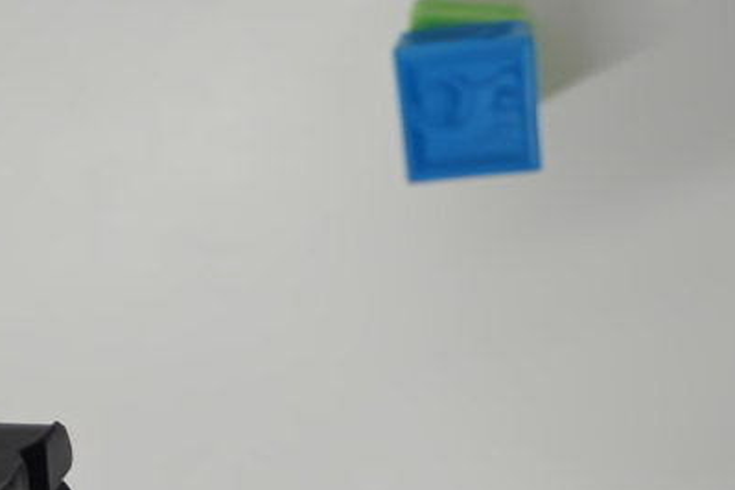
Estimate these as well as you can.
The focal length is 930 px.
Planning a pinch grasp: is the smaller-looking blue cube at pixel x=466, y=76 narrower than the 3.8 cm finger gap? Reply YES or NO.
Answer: NO
